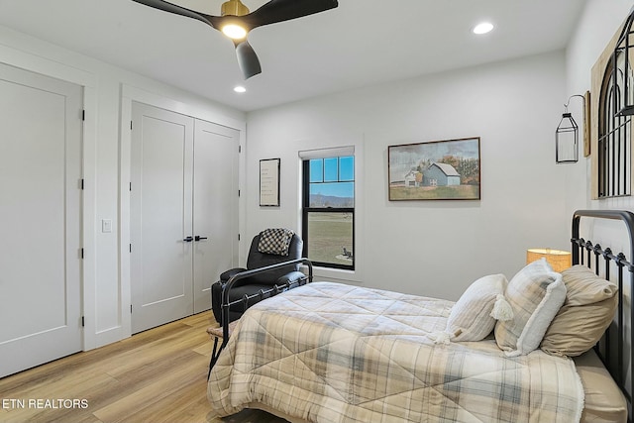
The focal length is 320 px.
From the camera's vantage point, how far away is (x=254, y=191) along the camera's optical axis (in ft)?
15.2

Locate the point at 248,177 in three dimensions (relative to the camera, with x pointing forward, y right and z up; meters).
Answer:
(4.69, -1.00, 0.49)

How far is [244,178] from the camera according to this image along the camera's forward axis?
15.4 ft

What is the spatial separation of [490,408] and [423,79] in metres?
3.04

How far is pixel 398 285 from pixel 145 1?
10.5 feet

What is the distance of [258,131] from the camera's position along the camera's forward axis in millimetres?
4605

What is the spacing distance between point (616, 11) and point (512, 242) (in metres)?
1.95

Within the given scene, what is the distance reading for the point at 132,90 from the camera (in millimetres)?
3320

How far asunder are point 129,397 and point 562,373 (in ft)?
8.41

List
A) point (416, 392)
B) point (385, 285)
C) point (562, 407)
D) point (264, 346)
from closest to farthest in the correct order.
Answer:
point (562, 407) < point (416, 392) < point (264, 346) < point (385, 285)

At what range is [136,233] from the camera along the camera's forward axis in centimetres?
341

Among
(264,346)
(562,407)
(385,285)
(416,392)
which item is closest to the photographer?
(562,407)

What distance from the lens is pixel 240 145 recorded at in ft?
15.2

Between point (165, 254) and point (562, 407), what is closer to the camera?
point (562, 407)

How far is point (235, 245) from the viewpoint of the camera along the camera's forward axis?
459 cm

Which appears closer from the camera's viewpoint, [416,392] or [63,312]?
[416,392]

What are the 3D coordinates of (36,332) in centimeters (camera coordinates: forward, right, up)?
(271, -235, -101)

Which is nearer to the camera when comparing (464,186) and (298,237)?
(464,186)

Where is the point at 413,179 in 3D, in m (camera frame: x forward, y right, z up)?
(3.43, 1.02, 0.34)

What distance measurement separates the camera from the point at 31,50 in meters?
2.65

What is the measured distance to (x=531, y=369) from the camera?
1309 mm

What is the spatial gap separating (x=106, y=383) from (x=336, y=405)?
192 cm

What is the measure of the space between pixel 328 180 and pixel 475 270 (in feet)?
6.63
